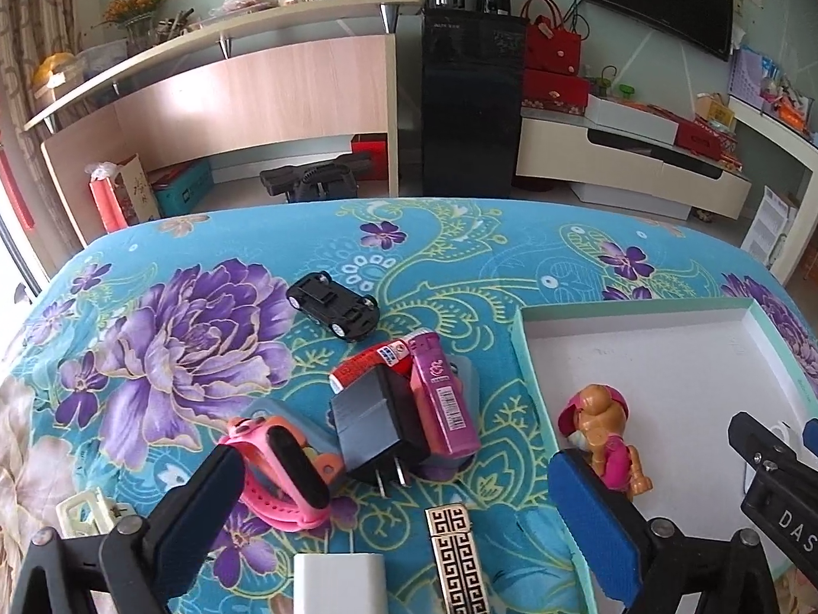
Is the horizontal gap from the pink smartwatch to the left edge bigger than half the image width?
No
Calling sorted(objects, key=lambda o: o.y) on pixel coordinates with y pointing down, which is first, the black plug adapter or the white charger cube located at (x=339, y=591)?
The black plug adapter
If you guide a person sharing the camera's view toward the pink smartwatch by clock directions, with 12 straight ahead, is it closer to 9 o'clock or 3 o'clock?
9 o'clock
